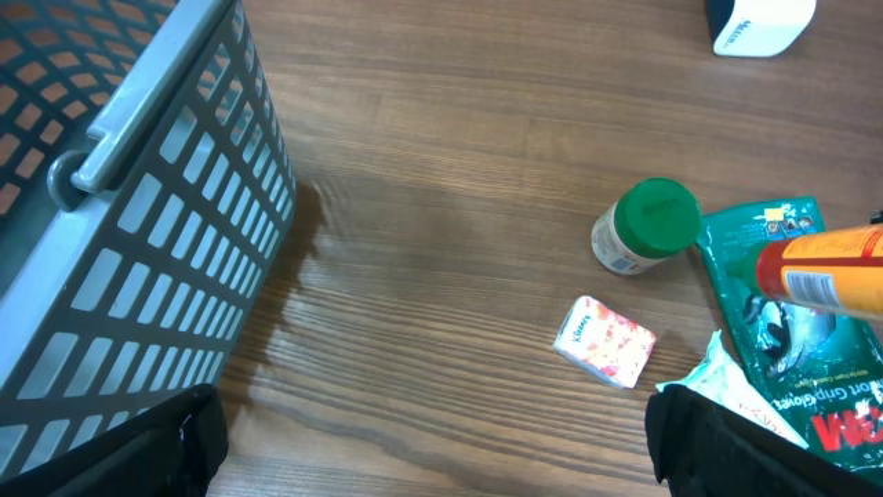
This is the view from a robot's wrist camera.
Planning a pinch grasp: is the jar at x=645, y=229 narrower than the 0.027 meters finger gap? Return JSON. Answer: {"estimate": false}
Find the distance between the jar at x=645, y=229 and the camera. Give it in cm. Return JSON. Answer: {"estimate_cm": 36.9}
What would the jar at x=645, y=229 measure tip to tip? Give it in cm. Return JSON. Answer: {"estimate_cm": 9.9}
